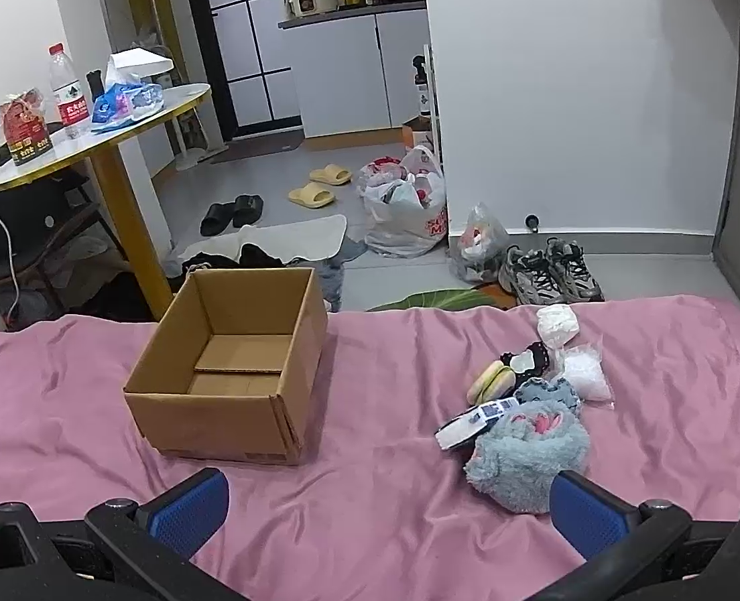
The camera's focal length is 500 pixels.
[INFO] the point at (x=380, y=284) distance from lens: 1.525m
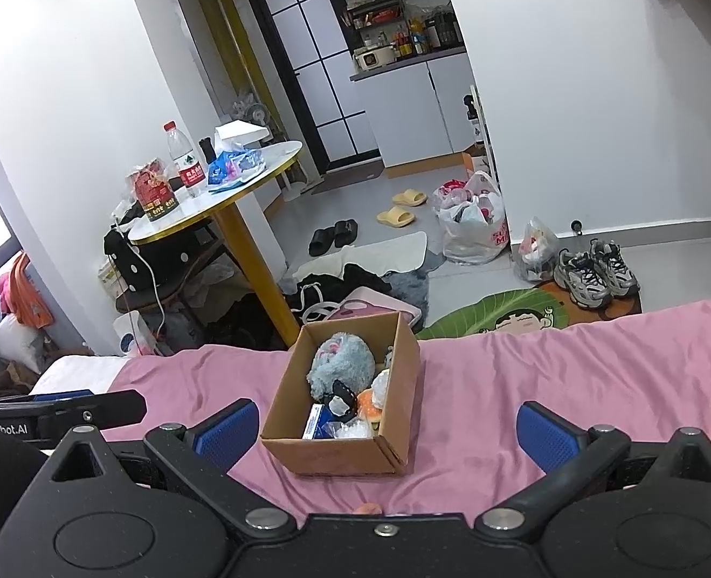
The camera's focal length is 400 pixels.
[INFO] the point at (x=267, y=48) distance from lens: 2.762m
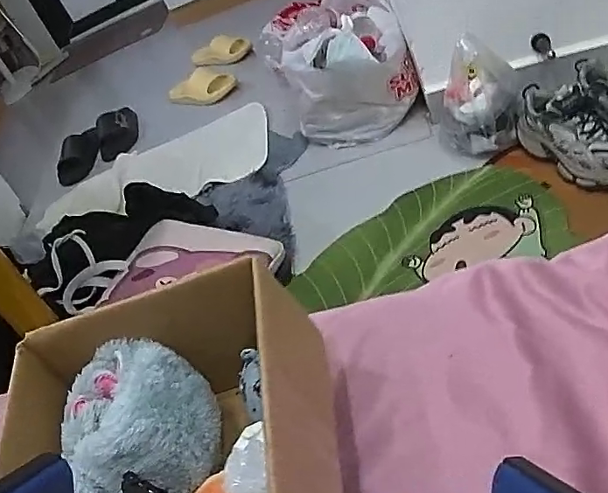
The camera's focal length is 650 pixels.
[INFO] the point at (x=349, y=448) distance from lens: 0.339m
